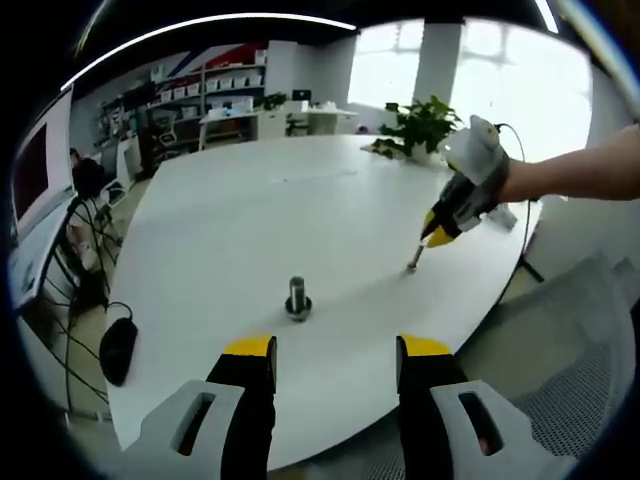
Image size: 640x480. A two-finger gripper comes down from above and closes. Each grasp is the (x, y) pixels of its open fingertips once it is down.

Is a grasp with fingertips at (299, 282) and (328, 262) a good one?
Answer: No

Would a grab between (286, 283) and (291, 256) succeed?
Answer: No

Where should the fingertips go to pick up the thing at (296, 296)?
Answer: [[282, 298], [313, 297]]

